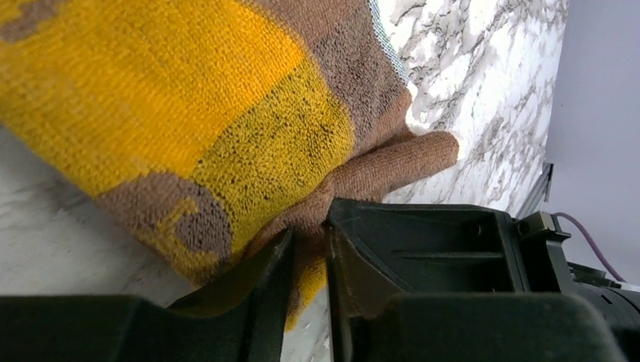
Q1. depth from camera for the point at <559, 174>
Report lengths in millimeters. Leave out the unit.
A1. 702

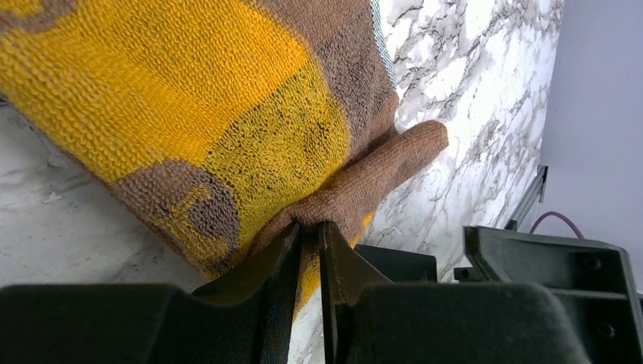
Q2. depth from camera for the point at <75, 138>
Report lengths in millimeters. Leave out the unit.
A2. 76

